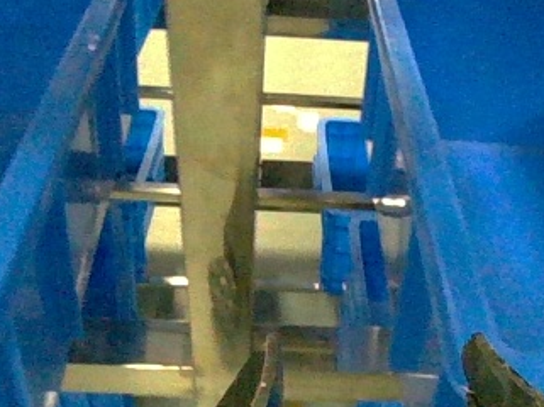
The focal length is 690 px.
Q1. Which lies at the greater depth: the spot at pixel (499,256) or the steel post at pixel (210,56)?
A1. the spot at pixel (499,256)

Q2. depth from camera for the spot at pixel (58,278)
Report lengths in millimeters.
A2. around 383 mm

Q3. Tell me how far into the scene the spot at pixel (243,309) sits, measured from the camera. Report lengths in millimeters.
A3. around 391 mm

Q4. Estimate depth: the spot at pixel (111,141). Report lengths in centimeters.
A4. around 52.5 cm

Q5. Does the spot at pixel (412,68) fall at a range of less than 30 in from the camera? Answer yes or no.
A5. yes

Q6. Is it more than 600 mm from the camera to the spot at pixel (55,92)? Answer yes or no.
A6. no

